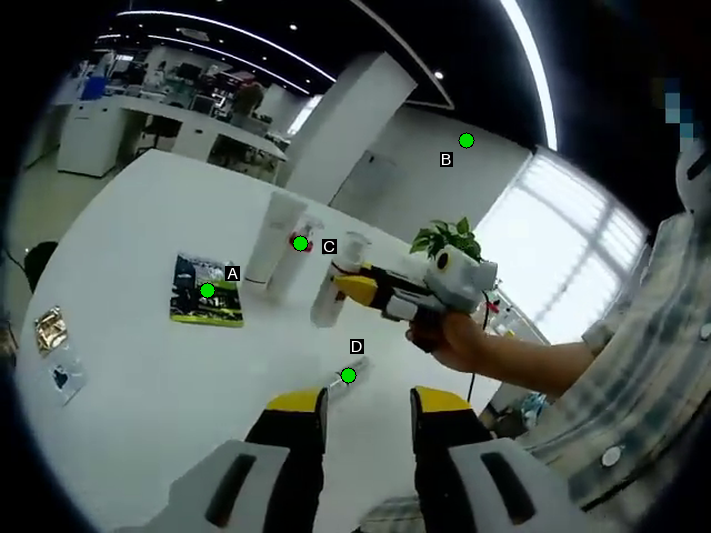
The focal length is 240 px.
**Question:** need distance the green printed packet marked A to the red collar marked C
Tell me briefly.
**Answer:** Around 17.1 cm.

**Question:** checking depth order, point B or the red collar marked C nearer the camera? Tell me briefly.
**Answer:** Closer: the red collar marked C

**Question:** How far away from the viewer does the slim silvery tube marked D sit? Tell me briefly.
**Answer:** 32.8 cm or so.

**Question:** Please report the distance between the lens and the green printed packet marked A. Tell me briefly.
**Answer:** The depth is 30.9 cm.

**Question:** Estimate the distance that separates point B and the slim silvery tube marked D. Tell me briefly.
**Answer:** They're about 325.3 cm apart.

